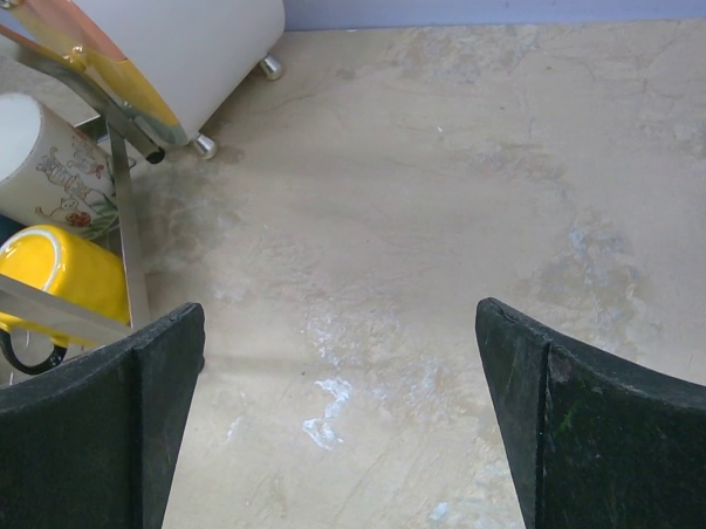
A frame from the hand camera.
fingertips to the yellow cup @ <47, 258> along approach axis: 14.0cm
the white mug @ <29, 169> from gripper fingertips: 34.5cm
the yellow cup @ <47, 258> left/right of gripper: left
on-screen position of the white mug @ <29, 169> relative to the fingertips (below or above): above
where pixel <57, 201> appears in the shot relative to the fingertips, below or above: above
